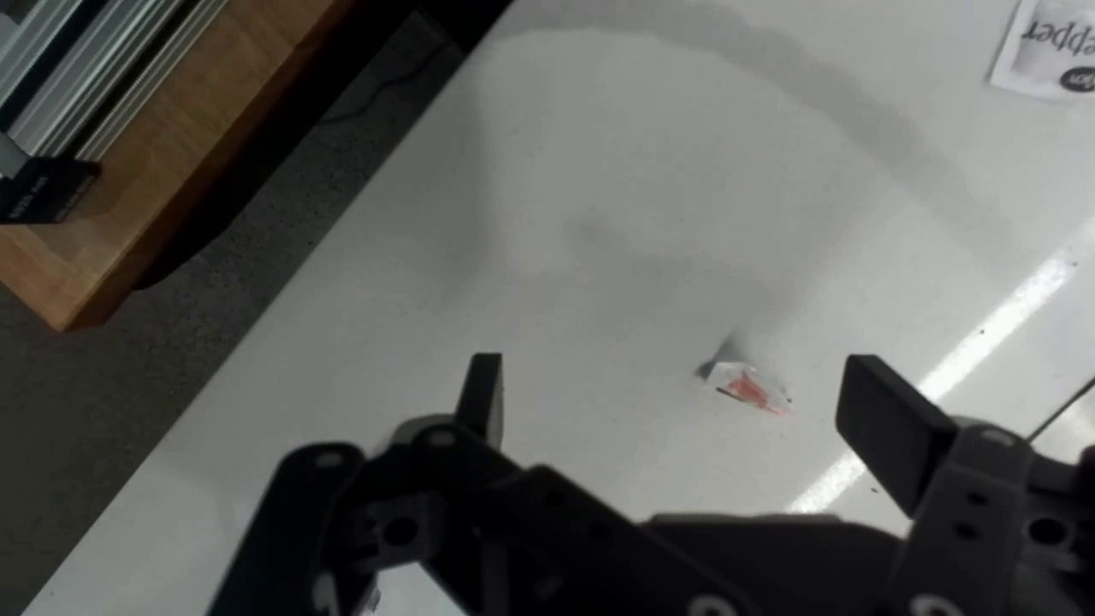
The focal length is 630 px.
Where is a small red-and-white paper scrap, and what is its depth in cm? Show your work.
Position in the image: (736, 377)
Edge pixels: (712, 368), (789, 403)
Size in pixels = √((789 - 712)² + (403 - 368)²) = 85 px
Real size ≈ 2.6 cm
Depth = focal length × real size / size in pixels = 630 × 2.6 / 85 = 19.3 cm
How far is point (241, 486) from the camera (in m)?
0.215
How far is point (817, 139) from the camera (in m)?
0.185
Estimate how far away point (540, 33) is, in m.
0.187
